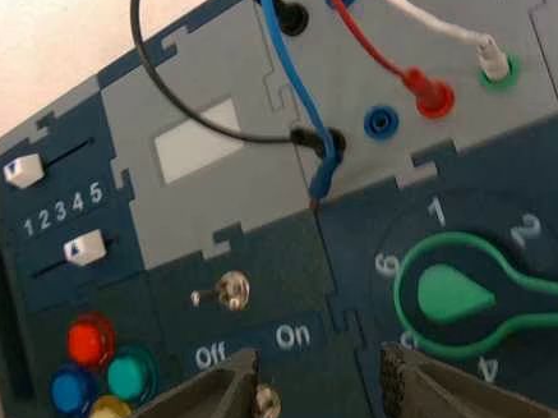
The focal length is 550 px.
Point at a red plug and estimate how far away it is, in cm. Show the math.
Pixel: (433, 91)
Endpoints: (407, 71), (447, 112)
Apparent size = √((447 - 407)² + (112 - 71)²) = 57 px
Actual size ≈ 2.1 cm
Depth = focal length · actual size / apparent size = 550 · 2.1 / 57 = 20.3 cm
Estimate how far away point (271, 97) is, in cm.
23.8
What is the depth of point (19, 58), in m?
0.447
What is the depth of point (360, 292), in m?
0.223
